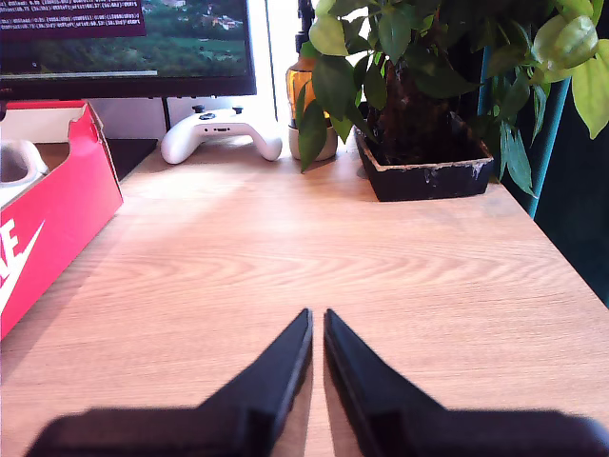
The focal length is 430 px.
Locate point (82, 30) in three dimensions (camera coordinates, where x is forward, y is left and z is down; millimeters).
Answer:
(417, 219, -190)

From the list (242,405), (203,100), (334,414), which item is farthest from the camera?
(203,100)

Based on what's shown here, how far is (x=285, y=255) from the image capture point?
0.384 m

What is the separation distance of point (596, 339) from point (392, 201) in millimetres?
221

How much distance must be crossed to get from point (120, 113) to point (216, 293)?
397mm

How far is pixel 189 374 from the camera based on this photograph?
281 millimetres

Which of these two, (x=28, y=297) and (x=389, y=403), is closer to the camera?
(x=389, y=403)

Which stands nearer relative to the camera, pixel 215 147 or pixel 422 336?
pixel 422 336

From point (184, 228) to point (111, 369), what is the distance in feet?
0.557

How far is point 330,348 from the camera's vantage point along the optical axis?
0.342 feet

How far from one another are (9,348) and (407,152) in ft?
1.367

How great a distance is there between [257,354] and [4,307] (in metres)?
0.184

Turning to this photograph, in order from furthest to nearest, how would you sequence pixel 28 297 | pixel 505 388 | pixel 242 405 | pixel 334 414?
pixel 28 297
pixel 505 388
pixel 334 414
pixel 242 405

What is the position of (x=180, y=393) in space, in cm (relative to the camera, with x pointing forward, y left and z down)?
(27.0, 8.1, 10.3)

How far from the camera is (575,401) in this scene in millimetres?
252

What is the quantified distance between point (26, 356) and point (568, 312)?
38.1 cm

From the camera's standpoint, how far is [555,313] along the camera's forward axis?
0.309 m

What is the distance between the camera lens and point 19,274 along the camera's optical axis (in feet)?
1.055

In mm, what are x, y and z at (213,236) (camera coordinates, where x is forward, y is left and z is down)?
(415, 93, 8)

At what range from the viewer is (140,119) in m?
0.618

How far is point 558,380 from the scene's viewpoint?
10.40 inches

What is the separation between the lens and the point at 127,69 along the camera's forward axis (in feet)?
1.408

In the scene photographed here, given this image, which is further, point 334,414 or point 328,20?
point 328,20
